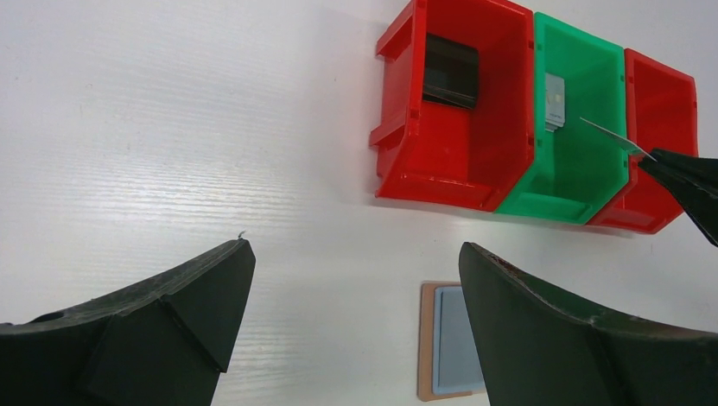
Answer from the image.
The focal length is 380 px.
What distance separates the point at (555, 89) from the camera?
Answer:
0.415 meters
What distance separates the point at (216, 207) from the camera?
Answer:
0.288 meters
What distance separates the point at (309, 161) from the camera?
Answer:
0.319 meters
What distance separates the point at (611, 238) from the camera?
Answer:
0.450 meters
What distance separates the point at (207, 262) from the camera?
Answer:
0.115 meters
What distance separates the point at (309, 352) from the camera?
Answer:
0.302 meters
